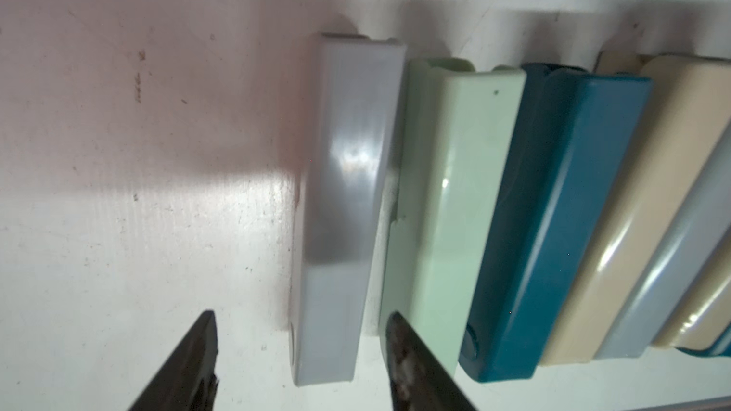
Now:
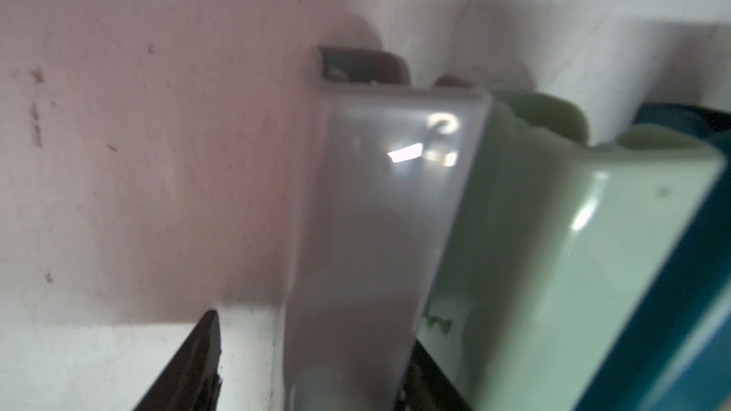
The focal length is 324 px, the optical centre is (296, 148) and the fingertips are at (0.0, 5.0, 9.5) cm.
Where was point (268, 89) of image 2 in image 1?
[284, 61]
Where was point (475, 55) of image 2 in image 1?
[410, 35]
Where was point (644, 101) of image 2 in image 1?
[522, 61]
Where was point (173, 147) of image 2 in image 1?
[223, 100]
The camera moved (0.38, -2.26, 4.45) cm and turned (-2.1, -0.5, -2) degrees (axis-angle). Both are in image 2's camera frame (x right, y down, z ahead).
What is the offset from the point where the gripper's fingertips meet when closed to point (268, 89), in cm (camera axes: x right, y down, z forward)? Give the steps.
In image 1: (284, 61)
Lens distortion: small, but non-square pixels can throw off triangulation
Estimated depth ≈ 7.7 cm
Right of the camera = (x − centre x) × depth / focal length = (268 − 296) × 7.7 / 324 = -0.7 cm
Down from the camera = (y − centre y) × depth / focal length = (89 − 148) × 7.7 / 324 = -1.4 cm
Offset = (right, down, depth) − fingertips = (-0.7, -1.4, 7.7) − (0.0, 5.0, 9.5) = (-0.7, -6.4, -1.8) cm
Between the fingers? no
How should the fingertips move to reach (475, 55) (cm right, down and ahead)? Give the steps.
In image 1: (410, 35)
Lens distortion: small
Without the rotation = (410, 35) rotated by (2.1, 0.5, 2) degrees = (419, 25)
Disparity in x = 419 − 475 = -56 px
Pixels from centre = 419 − 296 = 123 px
Depth = (focal length × move right − pixels from centre × move ahead) / disparity = (324 × 0.38 − 123 × 4.45) / (-56) = (123.12 − 547.35) / (-56) = -424.23 / (-56) = 7.6 cm
Right of the camera ≈ 4.2 cm
Down from the camera ≈ -2.0 cm
Offset = (right, down, depth) − fingertips = (4.2, -2.0, 7.6) − (0.0, 5.0, 9.5) = (4.2, -7.0, -1.9) cm
Between the fingers? no
